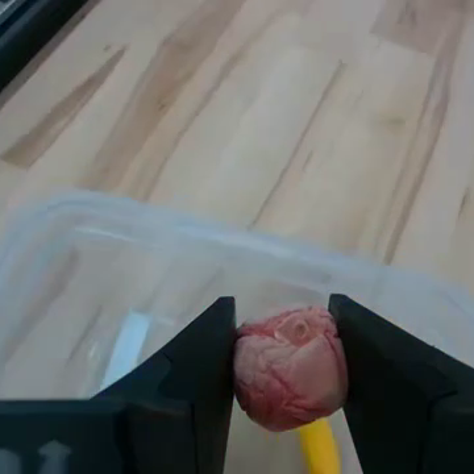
[request] Out of the tupperware and the strawberry, which is closer in?
A. the strawberry
B. the tupperware
[reply] A
[request] Would a 1 centimetre slot accommodate the strawberry widthwise?
A. Yes
B. No
[reply] B
